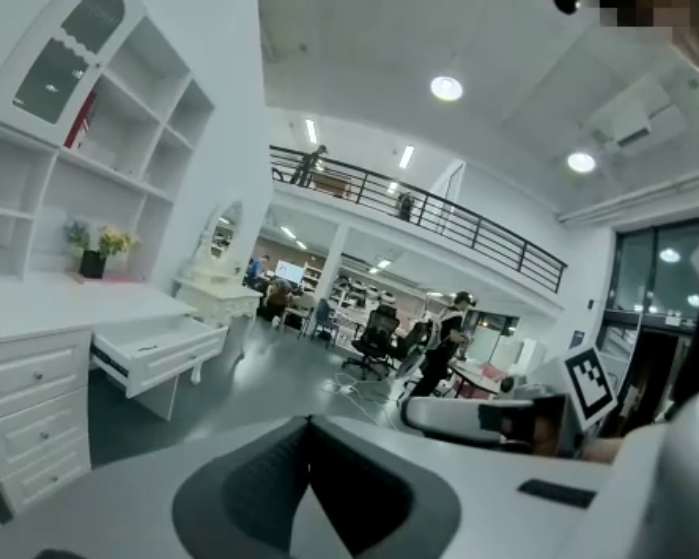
> What's the camera depth reading for pixel column 92, row 240 (m)?
0.8
> For this image, determine the depth of pixel column 273, row 310. Report lengths in m.
4.5
> Need the closer of pixel column 279, row 150 and pixel column 399, row 369 to the camera.
pixel column 399, row 369
> Pixel column 106, row 317 is how far from pixel column 288, row 303 (m)?
4.1
> Need depth of pixel column 106, row 317 from the camera. Report lengths in m.
0.5
> I want to know how far pixel column 288, row 303 is from the camera. Report lengths in m.
4.6
